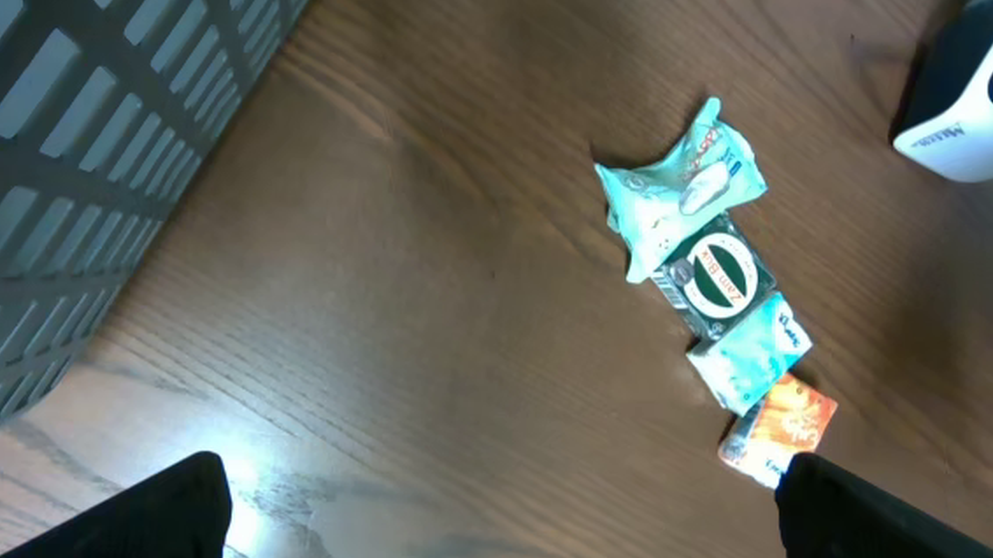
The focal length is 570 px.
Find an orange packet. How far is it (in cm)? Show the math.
Pixel: (781, 427)
Edges: (739, 469), (819, 393)
Size in the image = sqrt((819 - 739)**2 + (469 - 393)**2) = 110 px
True size ~ 7.6 cm
Depth = focal length * true size / size in the image = 570 * 7.6 / 110 = 39.4 cm
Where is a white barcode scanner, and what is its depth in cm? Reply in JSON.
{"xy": [976, 132], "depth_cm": 39.2}
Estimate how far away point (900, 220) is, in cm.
44.1
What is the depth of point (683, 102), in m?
0.396
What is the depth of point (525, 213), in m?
0.369
